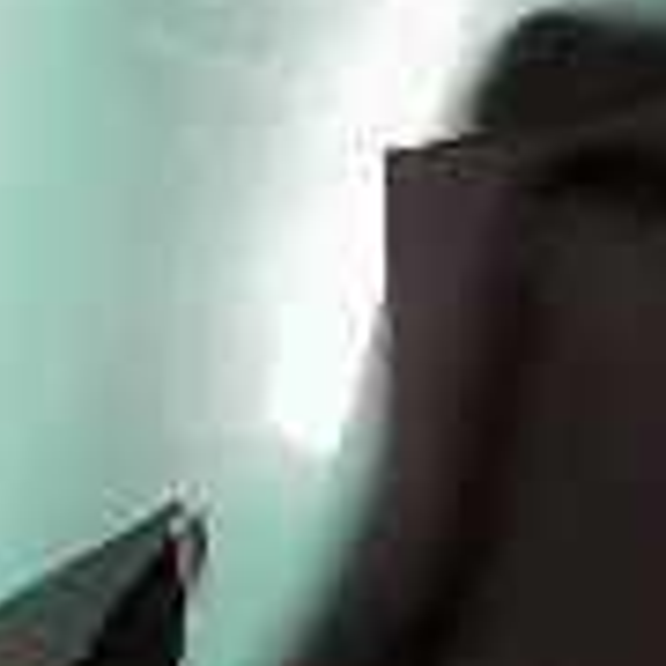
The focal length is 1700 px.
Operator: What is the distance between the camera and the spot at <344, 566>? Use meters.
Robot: About 0.36 meters.
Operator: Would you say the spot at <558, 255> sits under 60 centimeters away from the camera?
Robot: yes
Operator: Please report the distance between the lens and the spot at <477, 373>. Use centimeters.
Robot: It's about 33 centimeters away.
